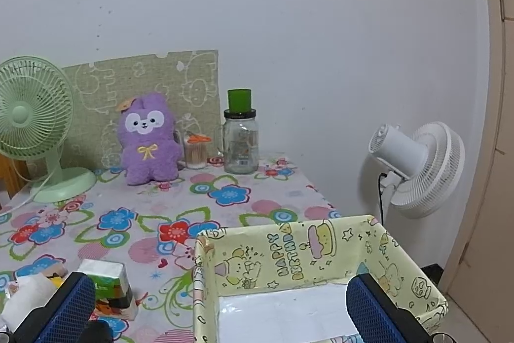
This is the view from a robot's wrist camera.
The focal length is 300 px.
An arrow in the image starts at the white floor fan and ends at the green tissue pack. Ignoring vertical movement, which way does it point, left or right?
Left.

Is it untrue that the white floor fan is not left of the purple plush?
No.

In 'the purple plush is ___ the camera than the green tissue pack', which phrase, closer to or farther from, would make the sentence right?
Farther from.

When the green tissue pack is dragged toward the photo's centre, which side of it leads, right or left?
Right.

